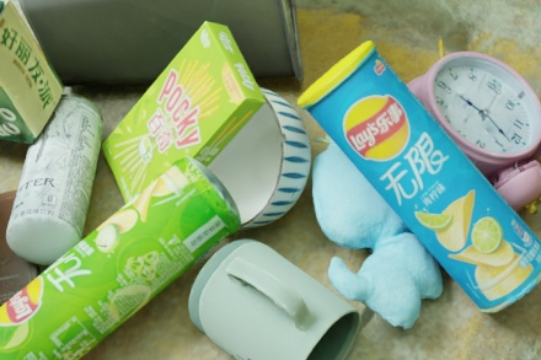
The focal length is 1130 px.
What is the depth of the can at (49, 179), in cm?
91.5
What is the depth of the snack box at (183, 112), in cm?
90.6
